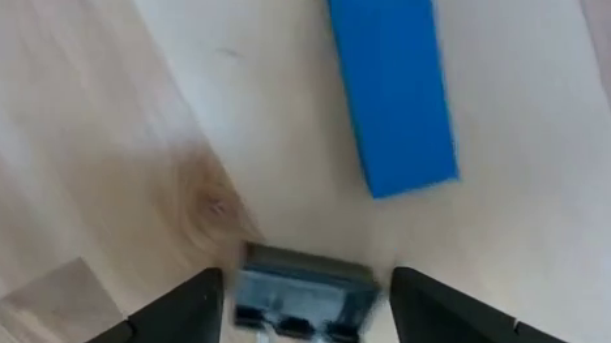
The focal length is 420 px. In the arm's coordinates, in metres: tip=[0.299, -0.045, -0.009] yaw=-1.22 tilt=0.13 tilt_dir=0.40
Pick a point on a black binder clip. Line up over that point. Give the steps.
Black binder clip: at (304, 300)
Going straight down, the gripper lands at: (310, 288)
Error right in the picture: about -0.002 m
Error up in the picture: about -0.002 m
Picture right, in the arm's axes = (cos(yaw), sin(yaw)) = (cos(-1.22), sin(-1.22)) = (0.344, -0.939)
Picture up, in the arm's axes = (-sin(yaw), cos(yaw)) = (0.939, 0.344)
Move = error right * picture right + error up * picture up = -0.002 * (0.344, -0.939) + (-0.002) * (0.939, 0.344) = (-0.003, 0.001) m
Target = tip + move = (0.299, -0.045) + (-0.003, 0.001) = (0.296, -0.044) m
Length of the move = sqrt((-0.003)^2 + 0.001^2) = 0.003 m
Lined up already (within 0.02 m)? 0.003 < 0.02, so yes
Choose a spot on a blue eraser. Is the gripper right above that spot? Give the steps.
Blue eraser: at (389, 81)
Going straight down, the gripper lands at: (310, 288)
Error right in the picture: about 0.016 m
Error up in the picture: about 0.050 m
Picture right, in the arm's axes = (cos(yaw), sin(yaw)) = (cos(-1.22), sin(-1.22)) = (0.344, -0.939)
Picture up, in the arm's axes = (-sin(yaw), cos(yaw)) = (0.939, 0.344)
Move = error right * picture right + error up * picture up = 0.016 * (0.344, -0.939) + 0.050 * (0.939, 0.344) = (0.052, 0.002) m
Target = tip + move = (0.299, -0.045) + (0.052, 0.002) = (0.351, -0.043) m
Length of the move = sqrt(0.052^2 + 0.002^2) = 0.052 m
Lined up (within 0.02 m)? 0.052 >= 0.02, so no
